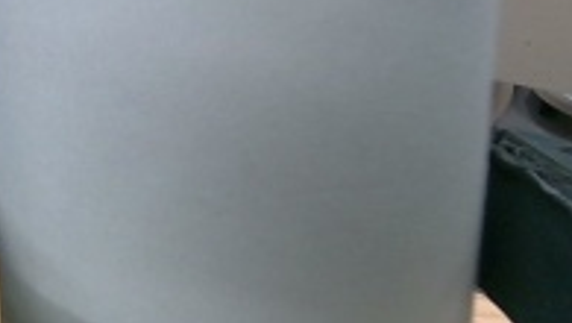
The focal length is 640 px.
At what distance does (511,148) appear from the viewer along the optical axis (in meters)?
0.10

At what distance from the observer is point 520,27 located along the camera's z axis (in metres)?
1.49

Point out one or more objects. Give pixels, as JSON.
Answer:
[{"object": "top cup", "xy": [236, 130]}]

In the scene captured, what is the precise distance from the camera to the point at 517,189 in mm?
91

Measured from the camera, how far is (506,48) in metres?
1.52

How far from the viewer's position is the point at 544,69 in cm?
150.6

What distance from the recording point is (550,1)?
1429 millimetres

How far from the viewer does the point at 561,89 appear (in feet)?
4.95

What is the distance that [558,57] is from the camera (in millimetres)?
1477
